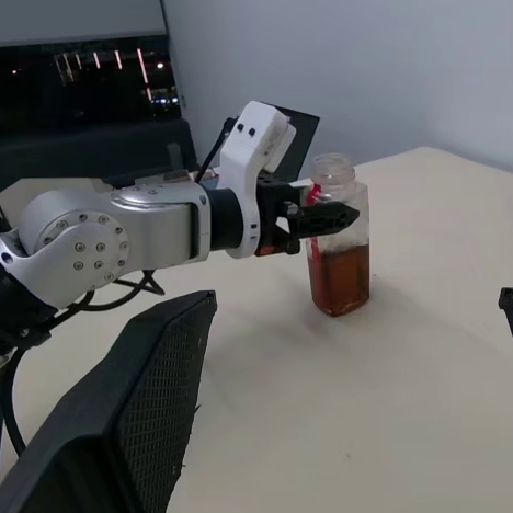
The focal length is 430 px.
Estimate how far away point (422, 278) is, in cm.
47.0
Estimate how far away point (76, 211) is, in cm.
24.8
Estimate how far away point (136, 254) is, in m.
0.280
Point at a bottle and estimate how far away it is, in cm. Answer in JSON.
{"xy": [339, 257], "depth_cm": 39.0}
